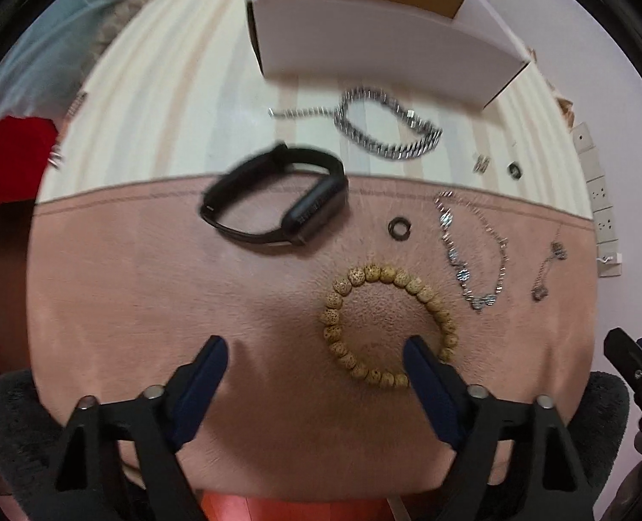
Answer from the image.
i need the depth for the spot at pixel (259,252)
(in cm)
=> 13.9 cm
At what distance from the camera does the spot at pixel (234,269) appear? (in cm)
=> 13.7 cm
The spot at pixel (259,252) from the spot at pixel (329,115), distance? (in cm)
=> 9.8 cm
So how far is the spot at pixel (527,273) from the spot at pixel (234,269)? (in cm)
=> 20.0 cm
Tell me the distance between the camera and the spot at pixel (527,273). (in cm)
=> 14.9 cm
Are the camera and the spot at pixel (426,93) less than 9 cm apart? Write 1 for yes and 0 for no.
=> 0
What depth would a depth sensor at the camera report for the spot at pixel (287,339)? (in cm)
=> 13.5 cm
